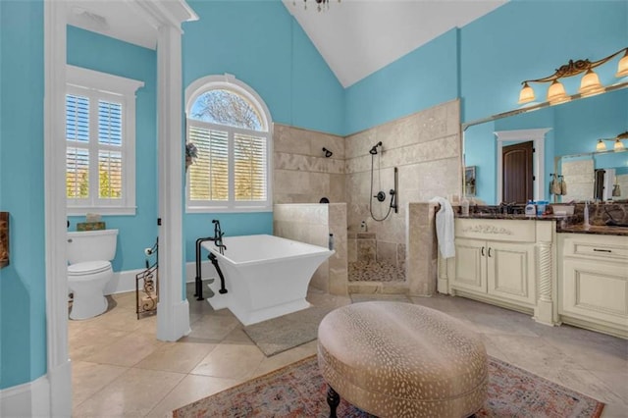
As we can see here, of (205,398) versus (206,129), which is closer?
(205,398)

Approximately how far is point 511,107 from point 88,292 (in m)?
4.58

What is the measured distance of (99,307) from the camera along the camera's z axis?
7.86ft

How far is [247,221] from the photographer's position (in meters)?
3.72

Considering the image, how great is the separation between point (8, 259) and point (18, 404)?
0.62 metres

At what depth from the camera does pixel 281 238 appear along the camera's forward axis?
3230mm

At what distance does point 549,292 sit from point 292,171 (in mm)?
3296

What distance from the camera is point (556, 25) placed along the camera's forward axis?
97.1 inches

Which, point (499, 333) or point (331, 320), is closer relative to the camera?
point (331, 320)

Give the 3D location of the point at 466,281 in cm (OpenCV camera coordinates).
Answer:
(159, 75, 267)

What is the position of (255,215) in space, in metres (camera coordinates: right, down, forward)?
(-0.87, 0.09, 3.79)

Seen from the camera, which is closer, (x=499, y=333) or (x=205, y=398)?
(x=205, y=398)

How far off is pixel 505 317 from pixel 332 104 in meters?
3.93

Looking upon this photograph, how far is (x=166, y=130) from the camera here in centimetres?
188

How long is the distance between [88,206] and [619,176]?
5132 mm

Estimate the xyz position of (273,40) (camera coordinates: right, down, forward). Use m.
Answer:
(-0.63, -2.59, 3.94)

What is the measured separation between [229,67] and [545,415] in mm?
4405

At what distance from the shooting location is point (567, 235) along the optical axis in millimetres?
2039

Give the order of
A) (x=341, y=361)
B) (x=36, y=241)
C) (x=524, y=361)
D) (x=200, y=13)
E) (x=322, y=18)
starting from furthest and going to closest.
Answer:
(x=322, y=18) → (x=200, y=13) → (x=524, y=361) → (x=36, y=241) → (x=341, y=361)

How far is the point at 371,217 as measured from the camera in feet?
13.8

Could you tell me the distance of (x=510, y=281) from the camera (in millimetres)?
2355

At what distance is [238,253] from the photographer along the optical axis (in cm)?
319

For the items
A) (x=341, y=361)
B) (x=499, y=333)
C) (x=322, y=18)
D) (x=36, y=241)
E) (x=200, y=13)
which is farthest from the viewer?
(x=322, y=18)
